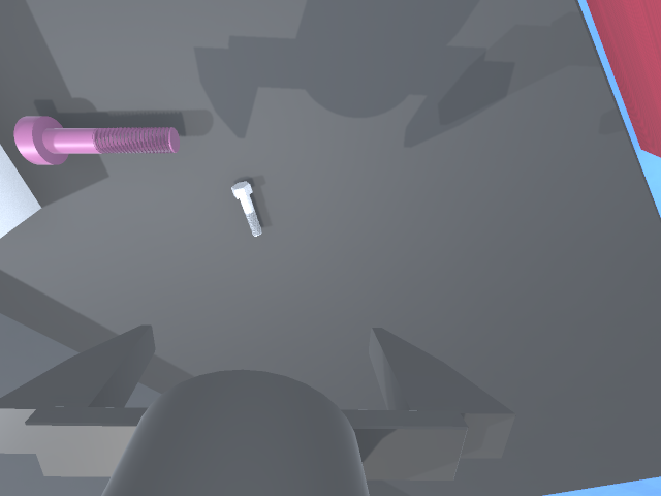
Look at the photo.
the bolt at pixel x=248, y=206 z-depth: 23.5 centimetres
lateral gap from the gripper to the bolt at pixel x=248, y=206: 1.8 centimetres left
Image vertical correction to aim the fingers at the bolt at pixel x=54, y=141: up
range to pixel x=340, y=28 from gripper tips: 16.8 centimetres
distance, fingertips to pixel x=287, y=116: 14.1 centimetres
